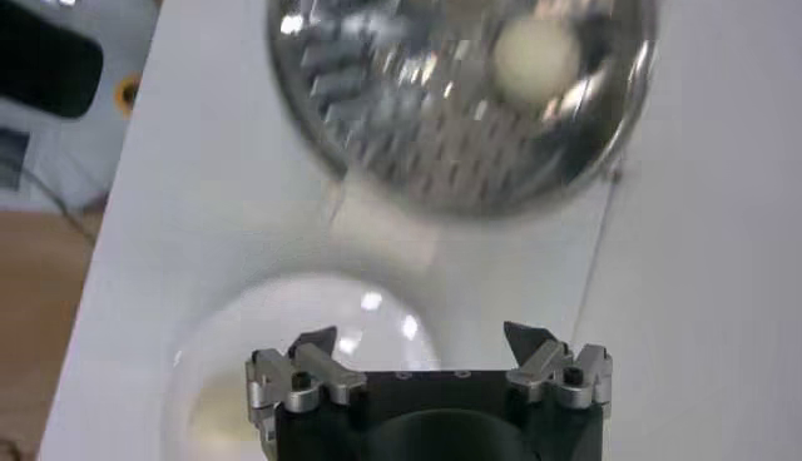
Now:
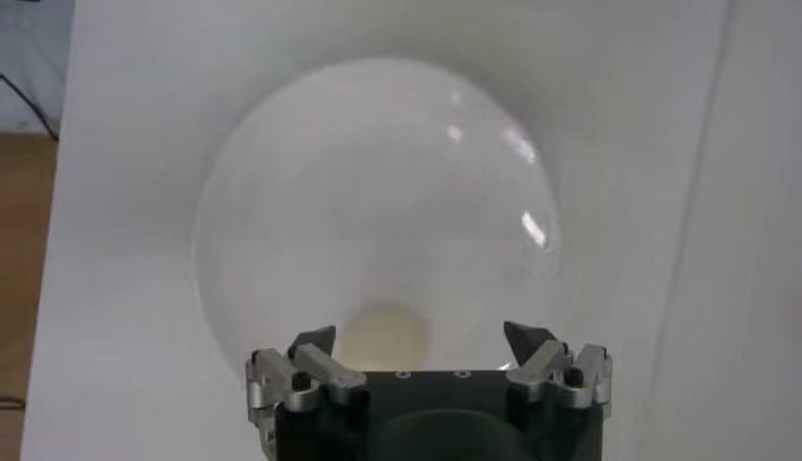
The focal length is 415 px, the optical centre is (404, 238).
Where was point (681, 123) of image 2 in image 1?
[562, 305]
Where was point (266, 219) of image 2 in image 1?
[217, 381]
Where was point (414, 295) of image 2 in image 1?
hidden
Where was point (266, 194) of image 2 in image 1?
[218, 363]
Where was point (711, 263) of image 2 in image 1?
hidden
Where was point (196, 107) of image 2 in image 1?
[174, 299]
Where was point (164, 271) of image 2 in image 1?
[137, 415]
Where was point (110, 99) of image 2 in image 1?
[114, 294]
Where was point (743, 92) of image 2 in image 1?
[615, 282]
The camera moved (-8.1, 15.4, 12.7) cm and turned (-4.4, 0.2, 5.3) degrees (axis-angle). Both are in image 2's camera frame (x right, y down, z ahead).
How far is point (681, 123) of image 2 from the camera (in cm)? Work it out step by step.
In image 1: (562, 305)
Lens distortion: small
With the camera's turn undone = (562, 305) rotated by (4.4, -0.2, -5.3) degrees = (563, 258)
Shift in y = 258 - 123 = 135 px
Pixels from centre = 258 - 238 = 20 px
Depth = (focal length * move down - pixels from centre * move ahead) / shift = (415 * 15.4 - 20 * 12.7) / 135 = (6391 - 254) / 135 = 6137 / 135 = 45.5 cm
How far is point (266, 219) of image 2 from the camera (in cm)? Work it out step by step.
In image 1: (217, 381)
Lens distortion: small
With the camera's turn undone = (217, 381) rotated by (4.4, -0.2, -5.3) degrees = (232, 363)
Shift in y = 363 - 219 = 144 px
Pixels from centre = 363 - 238 = 125 px
Depth = (focal length * move down - pixels from centre * move ahead) / shift = (415 * 15.4 - 125 * 12.7) / 144 = (6391 - 1587.5) / 144 = 4803.5 / 144 = 33.4 cm
